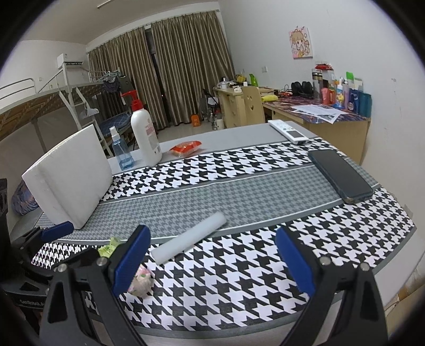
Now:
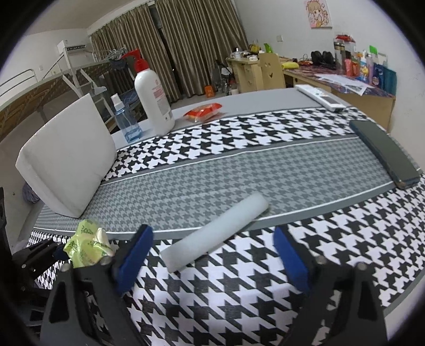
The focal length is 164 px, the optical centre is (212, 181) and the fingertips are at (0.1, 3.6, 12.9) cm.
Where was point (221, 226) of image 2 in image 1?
[192, 234]
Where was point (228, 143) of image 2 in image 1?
[203, 175]
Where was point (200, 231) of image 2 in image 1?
[178, 238]
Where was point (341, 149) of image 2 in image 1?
[295, 177]
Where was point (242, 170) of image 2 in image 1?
[211, 196]
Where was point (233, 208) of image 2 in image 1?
[201, 223]
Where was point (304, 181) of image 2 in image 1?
[256, 203]
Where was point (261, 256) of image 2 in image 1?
[220, 253]
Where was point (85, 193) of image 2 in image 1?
[87, 209]
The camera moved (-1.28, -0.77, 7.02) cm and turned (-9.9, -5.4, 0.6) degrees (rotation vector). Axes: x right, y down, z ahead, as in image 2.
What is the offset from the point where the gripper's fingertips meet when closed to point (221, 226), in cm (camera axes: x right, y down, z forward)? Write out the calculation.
Same point in image 1: (192, 234)
Lens distortion: too large to triangulate
Depth by eye ≈ 13.5 cm
Right of the camera = (x - centre x) · depth / focal length = (221 - 212) · 13.5 / 164 = 0.7 cm
Down from the camera = (y - centre y) · depth / focal length = (226 - 181) · 13.5 / 164 = 3.7 cm
From the fingertips = (right, down, depth) - fingertips = (0.7, 3.7, 13.5) - (0.1, 3.6, 12.9) = (0.6, 0.1, 0.6) cm
Between the fingers? maybe
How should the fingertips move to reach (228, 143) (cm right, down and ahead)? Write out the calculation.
Same point in image 1: (203, 175)
Lens distortion: small
With the camera's turn undone = (203, 175) rotated by (9.9, 5.4, -0.6) degrees = (218, 146)
Shift in x = 218 - 228 = -10 px
Pixels from centre = 218 - 212 = 6 px
Depth = (focal length · move right - pixels from centre · move ahead) / shift = (164 · (-1.28) - 6 · 7.02) / (-10) = (-209.92 - 42.12) / (-10) = -252.04 / (-10) = 25.2 cm
Right of the camera ≈ 2.5 cm
Down from the camera ≈ -6.0 cm
From the fingertips = (right, down, depth) - fingertips = (2.5, -6.0, 25.2) - (0.1, 3.6, 12.9) = (2.4, -9.6, 12.3) cm
Between the fingers? no
